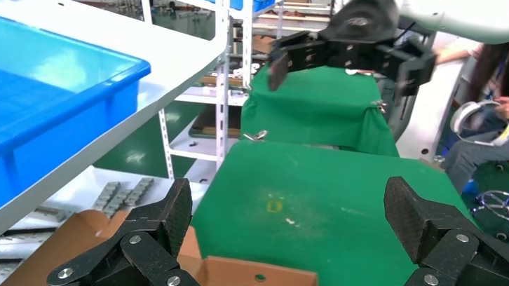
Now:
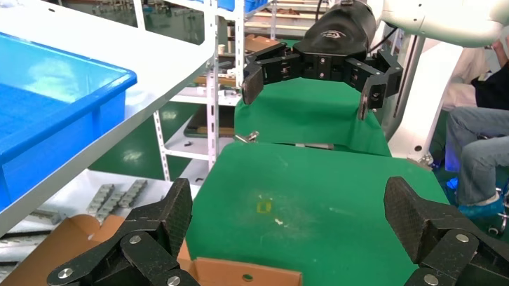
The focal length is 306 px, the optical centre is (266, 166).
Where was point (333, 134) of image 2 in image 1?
[340, 136]
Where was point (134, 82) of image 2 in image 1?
[148, 72]
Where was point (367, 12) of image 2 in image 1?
[390, 2]
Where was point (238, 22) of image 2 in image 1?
[246, 21]
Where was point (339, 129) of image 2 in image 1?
[347, 130]
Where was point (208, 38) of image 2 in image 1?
[219, 34]
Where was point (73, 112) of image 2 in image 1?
[88, 98]
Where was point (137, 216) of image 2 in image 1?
on the gripper
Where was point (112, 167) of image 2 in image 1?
[117, 165]
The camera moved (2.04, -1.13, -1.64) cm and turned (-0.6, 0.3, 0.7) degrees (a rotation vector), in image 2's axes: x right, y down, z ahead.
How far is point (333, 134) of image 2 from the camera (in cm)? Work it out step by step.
Match in image 1: (340, 136)
Lens distortion: small
Corrected for the turn = (340, 136) rotated by (0.6, -0.3, -0.7) degrees = (338, 132)
Shift in x = 338 − 333 = 5 px, too small to triangulate
Depth by eye ≈ 138.8 cm
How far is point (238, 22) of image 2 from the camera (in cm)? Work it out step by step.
Match in image 1: (246, 21)
Lens distortion: small
Corrected for the turn = (246, 21) rotated by (0.6, -0.3, -0.7) degrees = (242, 17)
Shift in y = 17 − 22 = -5 px, too small to triangulate
Depth by eye ≈ 128.7 cm
